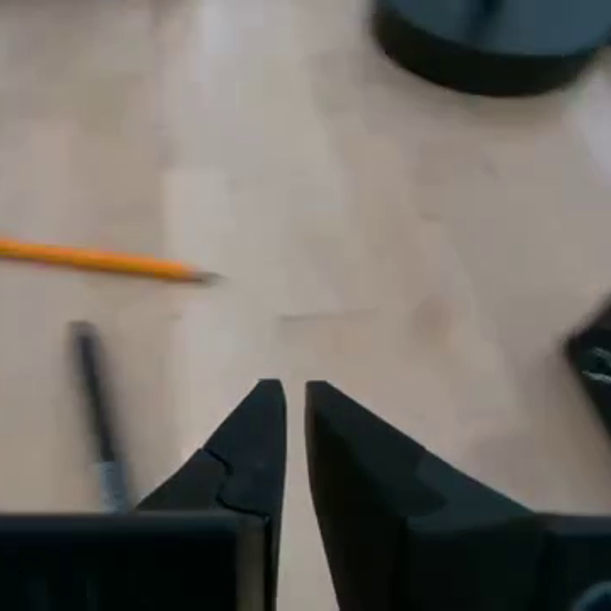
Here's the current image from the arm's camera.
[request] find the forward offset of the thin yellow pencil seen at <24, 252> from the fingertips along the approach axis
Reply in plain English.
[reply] Still 15.4 centimetres.
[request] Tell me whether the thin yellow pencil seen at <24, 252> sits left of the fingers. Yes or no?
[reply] yes
